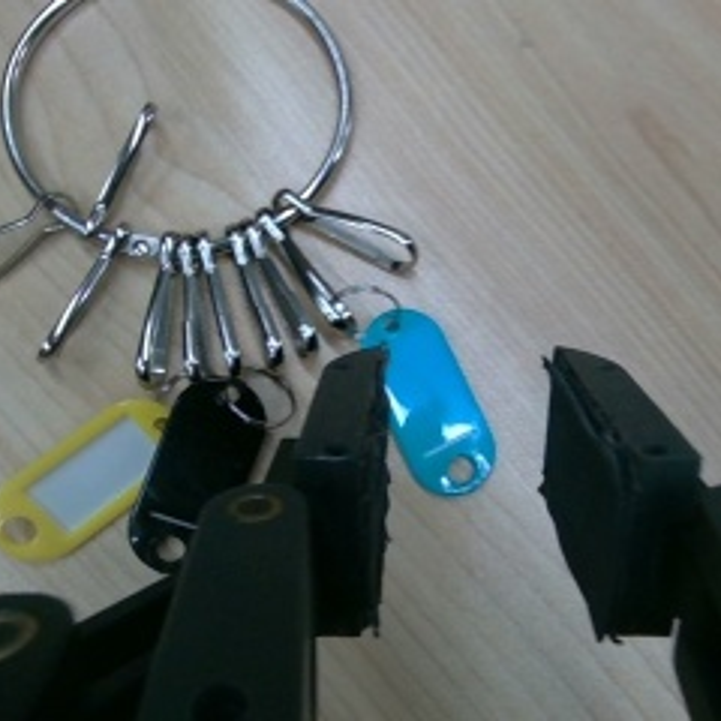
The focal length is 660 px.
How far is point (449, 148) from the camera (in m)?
0.173
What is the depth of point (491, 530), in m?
0.159
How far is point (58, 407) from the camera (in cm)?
15.5
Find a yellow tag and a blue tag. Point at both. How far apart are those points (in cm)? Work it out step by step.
Yellow tag: at (70, 491), depth ≈ 15.2 cm
Blue tag: at (443, 434), depth ≈ 15.9 cm
Gap in the image plane ≈ 8.9 cm
Depth gap = 15.9 − 15.2 = 0.7 cm
Distance = √(gap in the image plane² + depth gap²) = √(8.9² + 0.7²) = 8.9 cm
